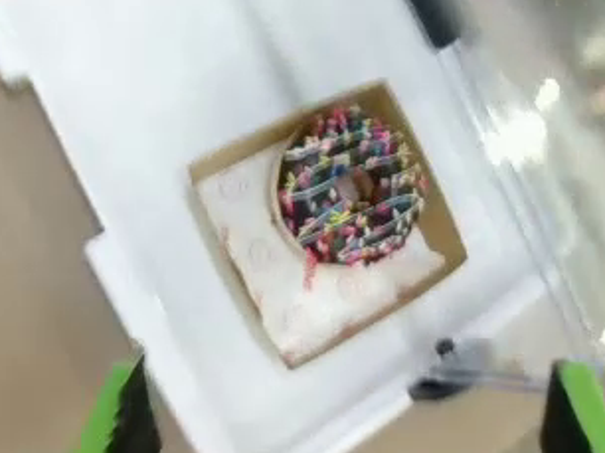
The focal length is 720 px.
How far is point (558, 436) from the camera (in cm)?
12.2
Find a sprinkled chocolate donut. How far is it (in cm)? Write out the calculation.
Pixel: (348, 175)
Opposite edges: (304, 128), (394, 249)
Apparent span = √((394 − 304)² + (249 − 128)²) = 151 px
Actual span ≈ 9.0 cm
Distance = focal length × actual span / apparent span = 720 × 9.0 / 151 = 42.9 cm
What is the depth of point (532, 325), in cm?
49.7
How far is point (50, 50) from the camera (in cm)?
38.9
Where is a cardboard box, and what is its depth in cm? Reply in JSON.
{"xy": [437, 224], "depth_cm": 45.3}
